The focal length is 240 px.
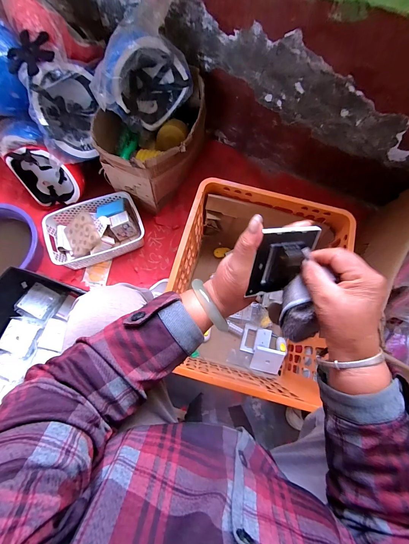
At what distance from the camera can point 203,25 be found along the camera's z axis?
2.062 ft

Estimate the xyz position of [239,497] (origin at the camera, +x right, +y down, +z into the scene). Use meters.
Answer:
(0.031, 0.200, 0.215)

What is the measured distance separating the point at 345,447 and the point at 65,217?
3.002 feet

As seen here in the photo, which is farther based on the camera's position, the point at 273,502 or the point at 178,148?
the point at 178,148

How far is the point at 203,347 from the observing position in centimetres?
76.0

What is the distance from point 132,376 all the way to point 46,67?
2.606ft

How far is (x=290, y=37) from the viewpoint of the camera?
1.906 feet

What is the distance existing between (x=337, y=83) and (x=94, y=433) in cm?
88.0

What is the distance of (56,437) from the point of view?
0.652 feet

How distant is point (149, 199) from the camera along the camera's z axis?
0.816 meters

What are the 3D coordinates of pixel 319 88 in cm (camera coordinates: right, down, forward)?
(31.2, -49.9, 65.6)

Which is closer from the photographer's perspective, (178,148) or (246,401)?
(178,148)

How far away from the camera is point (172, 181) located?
0.793 m

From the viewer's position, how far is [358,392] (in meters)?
0.230

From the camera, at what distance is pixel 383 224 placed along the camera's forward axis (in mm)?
720

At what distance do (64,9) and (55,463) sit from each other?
1144 mm

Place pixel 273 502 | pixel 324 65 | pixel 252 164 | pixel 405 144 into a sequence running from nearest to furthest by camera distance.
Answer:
1. pixel 273 502
2. pixel 324 65
3. pixel 405 144
4. pixel 252 164

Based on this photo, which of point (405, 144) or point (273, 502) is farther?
point (405, 144)

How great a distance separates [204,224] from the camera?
0.727m

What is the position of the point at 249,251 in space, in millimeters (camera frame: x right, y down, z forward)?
(47, -21, 251)

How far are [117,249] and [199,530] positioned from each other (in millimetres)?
725

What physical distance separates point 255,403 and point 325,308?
628mm

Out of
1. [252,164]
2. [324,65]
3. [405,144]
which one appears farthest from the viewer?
[252,164]
